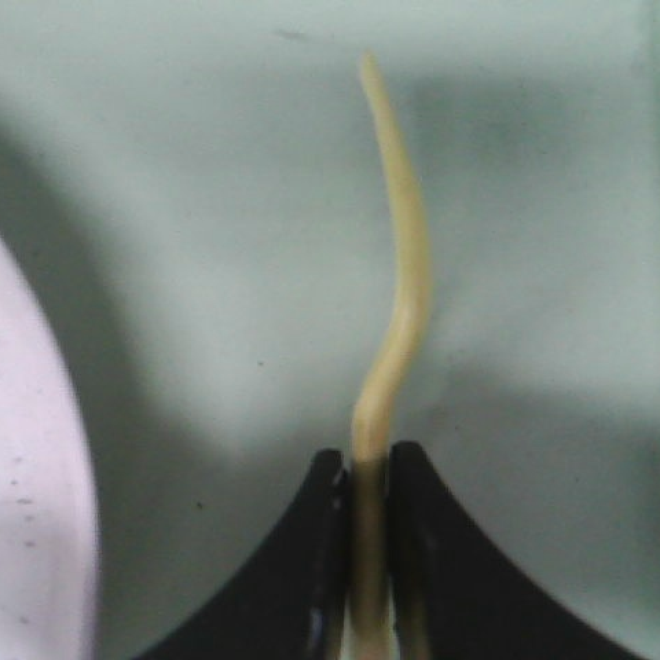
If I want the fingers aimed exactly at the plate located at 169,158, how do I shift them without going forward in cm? 4.3 centimetres left and 5.2 centimetres up to line up with the plate located at 169,158.
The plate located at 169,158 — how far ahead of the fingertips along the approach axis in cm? Estimated 4.5 centimetres.
